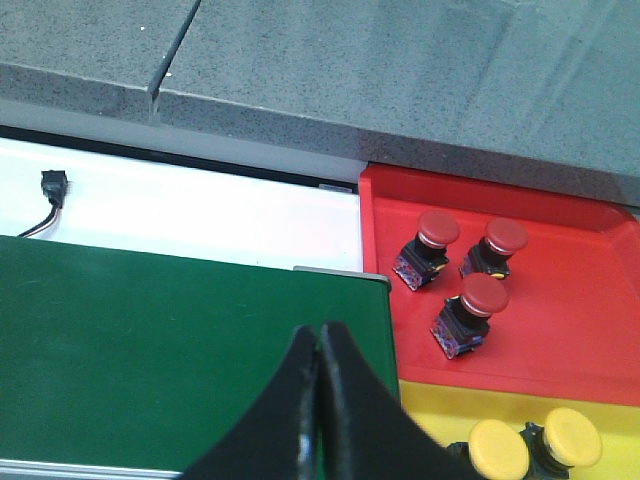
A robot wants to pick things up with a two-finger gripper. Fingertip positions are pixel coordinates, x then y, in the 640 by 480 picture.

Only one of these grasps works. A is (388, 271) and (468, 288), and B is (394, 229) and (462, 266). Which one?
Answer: B

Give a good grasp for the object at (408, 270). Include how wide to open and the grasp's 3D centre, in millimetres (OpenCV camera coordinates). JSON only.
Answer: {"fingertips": [[399, 231], [458, 262]], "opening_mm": 59, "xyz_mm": [102, 17, 452]}

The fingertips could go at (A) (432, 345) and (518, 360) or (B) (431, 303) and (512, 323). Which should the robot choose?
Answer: B

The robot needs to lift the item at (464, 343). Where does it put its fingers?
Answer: [[439, 290], [503, 334]]

